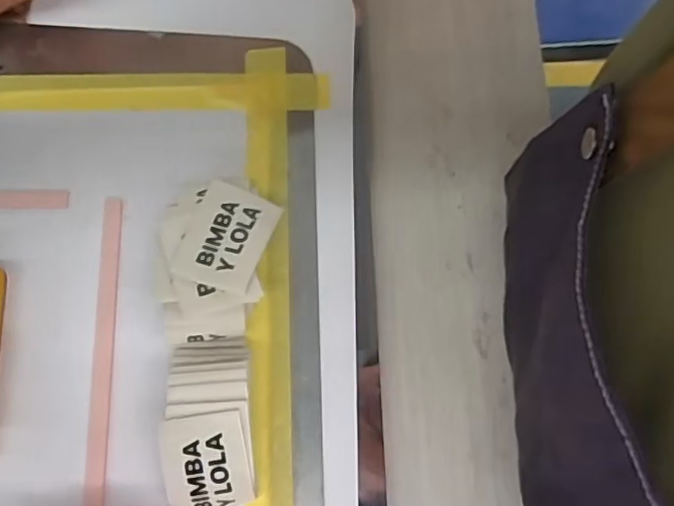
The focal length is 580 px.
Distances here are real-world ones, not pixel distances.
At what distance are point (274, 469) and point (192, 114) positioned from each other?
20.6cm

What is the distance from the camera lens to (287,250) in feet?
1.054

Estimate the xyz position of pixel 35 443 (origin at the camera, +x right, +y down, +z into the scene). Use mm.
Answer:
(-156, 98, 273)

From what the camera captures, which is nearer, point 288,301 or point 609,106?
point 609,106

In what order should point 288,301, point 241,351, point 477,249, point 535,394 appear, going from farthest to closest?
point 477,249, point 288,301, point 241,351, point 535,394

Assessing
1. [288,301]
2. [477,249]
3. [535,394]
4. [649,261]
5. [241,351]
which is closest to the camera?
[649,261]

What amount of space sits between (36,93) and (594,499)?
13.76 inches

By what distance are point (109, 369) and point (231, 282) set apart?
85 millimetres

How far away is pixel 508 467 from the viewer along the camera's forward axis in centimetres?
31.6

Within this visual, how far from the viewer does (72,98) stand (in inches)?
13.33

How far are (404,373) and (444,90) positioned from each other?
0.175m

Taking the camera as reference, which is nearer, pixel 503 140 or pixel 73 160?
pixel 73 160

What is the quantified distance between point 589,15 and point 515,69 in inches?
14.47

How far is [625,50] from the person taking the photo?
25.1cm

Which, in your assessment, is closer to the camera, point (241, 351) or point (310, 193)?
point (241, 351)

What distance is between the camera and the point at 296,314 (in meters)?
0.312

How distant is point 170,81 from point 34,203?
0.353 ft

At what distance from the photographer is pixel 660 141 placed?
229 millimetres

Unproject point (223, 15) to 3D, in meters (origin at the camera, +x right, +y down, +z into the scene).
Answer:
(-0.072, -0.145, 0.368)

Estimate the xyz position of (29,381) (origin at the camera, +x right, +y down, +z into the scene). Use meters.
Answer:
(-0.163, 0.067, 0.282)

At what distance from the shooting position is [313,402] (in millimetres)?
298

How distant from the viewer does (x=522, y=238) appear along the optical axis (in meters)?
0.279

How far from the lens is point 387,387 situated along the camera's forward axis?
0.330 metres
